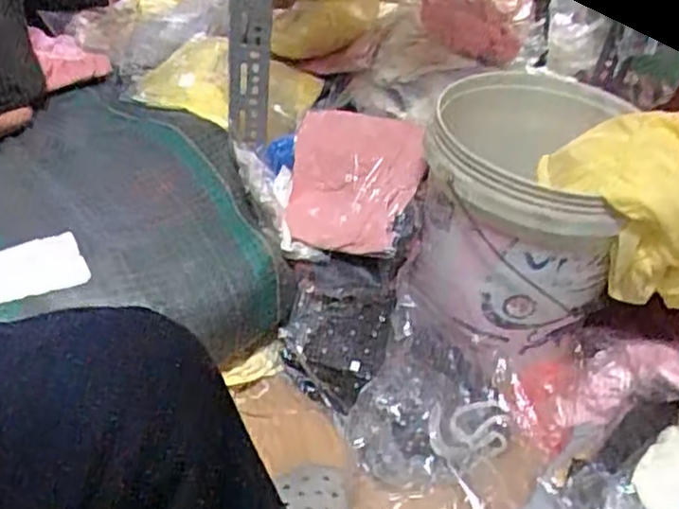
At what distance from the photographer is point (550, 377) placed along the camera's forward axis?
0.969 metres

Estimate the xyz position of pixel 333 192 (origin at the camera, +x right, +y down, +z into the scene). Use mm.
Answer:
(-9, -95, 1093)

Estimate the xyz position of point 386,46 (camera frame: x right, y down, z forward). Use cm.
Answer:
(7.9, -34.9, 119.8)

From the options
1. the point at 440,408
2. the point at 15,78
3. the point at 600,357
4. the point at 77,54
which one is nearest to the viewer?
the point at 440,408

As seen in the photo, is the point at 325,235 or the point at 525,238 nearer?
the point at 525,238

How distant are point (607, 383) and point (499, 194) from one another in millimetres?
303

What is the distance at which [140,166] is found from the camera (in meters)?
1.056

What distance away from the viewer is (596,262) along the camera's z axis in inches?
34.08

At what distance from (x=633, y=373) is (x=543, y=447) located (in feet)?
0.493

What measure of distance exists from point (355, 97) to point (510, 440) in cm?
63.4

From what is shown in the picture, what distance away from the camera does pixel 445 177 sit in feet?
2.835

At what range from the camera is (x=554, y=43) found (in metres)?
2.013

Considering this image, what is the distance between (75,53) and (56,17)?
166 mm

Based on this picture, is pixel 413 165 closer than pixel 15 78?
Yes

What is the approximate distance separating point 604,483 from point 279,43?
870 millimetres

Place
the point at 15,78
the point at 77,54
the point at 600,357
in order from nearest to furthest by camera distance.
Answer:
the point at 600,357 → the point at 15,78 → the point at 77,54

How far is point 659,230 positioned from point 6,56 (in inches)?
38.32

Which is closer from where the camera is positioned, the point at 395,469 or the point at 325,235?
the point at 395,469

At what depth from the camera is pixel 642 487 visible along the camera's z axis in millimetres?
784

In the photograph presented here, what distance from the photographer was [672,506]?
764mm

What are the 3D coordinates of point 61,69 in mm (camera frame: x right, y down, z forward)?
(-517, -344, 1307)

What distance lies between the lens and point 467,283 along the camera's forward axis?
930mm

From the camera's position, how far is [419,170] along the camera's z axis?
1000 mm
